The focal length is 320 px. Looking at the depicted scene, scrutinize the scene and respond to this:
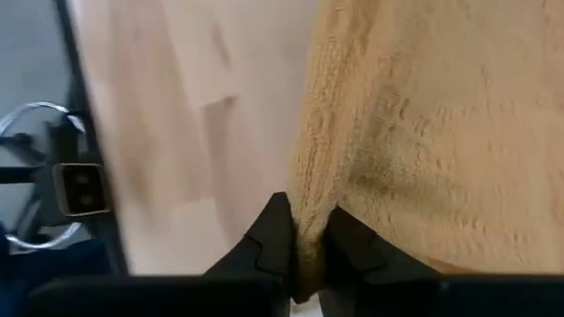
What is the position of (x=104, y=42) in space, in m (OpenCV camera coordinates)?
(-0.168, -0.110, 0.297)

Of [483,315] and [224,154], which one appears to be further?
[224,154]

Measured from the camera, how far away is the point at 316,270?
85 mm

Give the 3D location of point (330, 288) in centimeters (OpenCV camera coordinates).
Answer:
(1.2, 3.2, 7.9)

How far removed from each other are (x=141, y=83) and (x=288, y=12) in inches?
5.67

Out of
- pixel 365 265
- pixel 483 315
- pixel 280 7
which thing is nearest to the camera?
pixel 483 315

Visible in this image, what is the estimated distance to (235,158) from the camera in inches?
10.24

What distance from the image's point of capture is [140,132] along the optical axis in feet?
0.932

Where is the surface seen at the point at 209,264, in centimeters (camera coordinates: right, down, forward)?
(-6.0, 8.8, 26.3)

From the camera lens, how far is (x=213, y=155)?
0.869 feet

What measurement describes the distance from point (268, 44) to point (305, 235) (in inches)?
8.05

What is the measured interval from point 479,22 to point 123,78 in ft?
0.932

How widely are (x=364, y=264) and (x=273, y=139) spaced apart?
0.195m

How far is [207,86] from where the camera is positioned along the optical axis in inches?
10.57

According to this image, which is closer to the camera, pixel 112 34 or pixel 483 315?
pixel 483 315

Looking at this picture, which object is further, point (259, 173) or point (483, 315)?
point (259, 173)

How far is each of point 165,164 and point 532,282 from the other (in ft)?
0.894

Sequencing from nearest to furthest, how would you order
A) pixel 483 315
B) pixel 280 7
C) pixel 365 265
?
pixel 483 315 → pixel 365 265 → pixel 280 7

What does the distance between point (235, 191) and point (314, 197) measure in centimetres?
18.0

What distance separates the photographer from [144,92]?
11.17 inches

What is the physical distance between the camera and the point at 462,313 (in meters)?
0.036

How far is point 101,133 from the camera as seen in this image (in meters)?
0.296

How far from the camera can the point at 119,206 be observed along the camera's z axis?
28.8 cm
